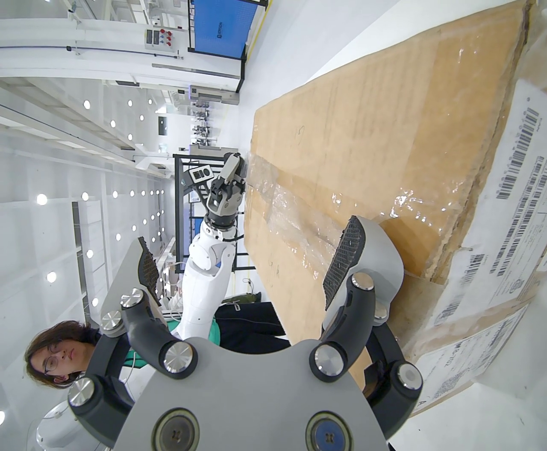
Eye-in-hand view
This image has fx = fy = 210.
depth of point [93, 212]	15.3 ft
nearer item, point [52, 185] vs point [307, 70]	point [307, 70]
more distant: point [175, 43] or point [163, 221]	point [163, 221]
